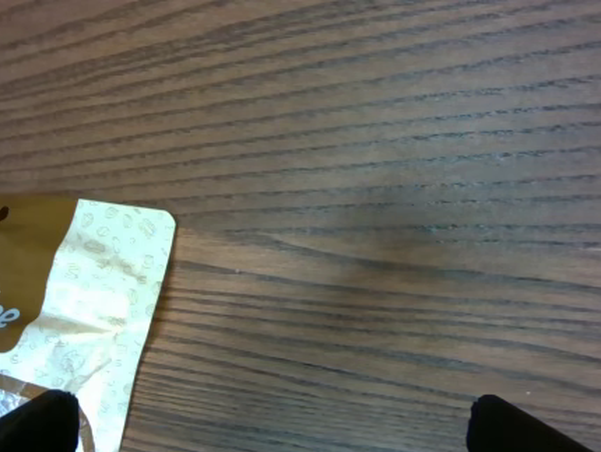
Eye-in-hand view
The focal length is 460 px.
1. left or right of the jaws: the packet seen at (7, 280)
Left.
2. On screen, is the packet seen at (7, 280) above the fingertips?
Yes.
